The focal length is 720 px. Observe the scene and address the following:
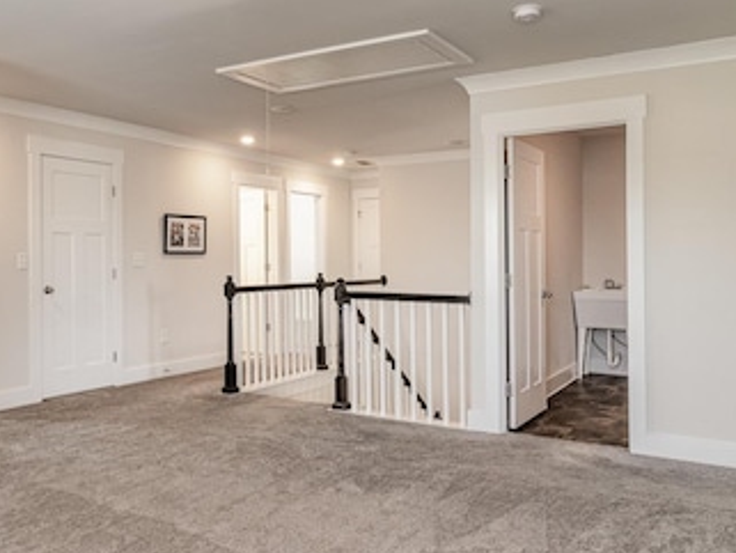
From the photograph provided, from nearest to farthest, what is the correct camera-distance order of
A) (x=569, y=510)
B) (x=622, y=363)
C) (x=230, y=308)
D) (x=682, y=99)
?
(x=569, y=510) < (x=682, y=99) < (x=230, y=308) < (x=622, y=363)

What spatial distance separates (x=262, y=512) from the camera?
3.11 meters

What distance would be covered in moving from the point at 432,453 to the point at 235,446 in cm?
116

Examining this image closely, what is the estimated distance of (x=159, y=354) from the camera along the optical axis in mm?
6530

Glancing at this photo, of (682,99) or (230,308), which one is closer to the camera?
(682,99)

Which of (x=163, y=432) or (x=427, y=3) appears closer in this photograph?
(x=427, y=3)

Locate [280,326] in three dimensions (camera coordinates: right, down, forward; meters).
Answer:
(-0.82, 0.47, 6.57)

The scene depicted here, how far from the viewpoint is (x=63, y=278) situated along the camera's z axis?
5.60 m

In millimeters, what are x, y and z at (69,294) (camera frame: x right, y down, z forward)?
(-2449, 151, 5661)

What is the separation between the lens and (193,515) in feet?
10.0

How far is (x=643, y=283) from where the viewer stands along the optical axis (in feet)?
14.1

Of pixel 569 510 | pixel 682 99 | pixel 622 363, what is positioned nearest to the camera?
pixel 569 510

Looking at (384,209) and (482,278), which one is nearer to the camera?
(482,278)

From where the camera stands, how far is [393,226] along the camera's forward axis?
8.05 m

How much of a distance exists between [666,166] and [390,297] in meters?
1.94

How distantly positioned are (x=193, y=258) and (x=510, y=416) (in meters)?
3.58

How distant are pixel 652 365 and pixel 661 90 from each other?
158 cm

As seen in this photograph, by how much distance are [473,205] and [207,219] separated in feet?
10.7

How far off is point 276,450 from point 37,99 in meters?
3.17

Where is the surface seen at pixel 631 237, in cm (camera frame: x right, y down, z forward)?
(151, -22, 432)

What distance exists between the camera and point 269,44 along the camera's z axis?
12.8 feet

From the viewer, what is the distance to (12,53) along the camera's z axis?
13.0 ft

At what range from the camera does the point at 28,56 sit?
4029 millimetres
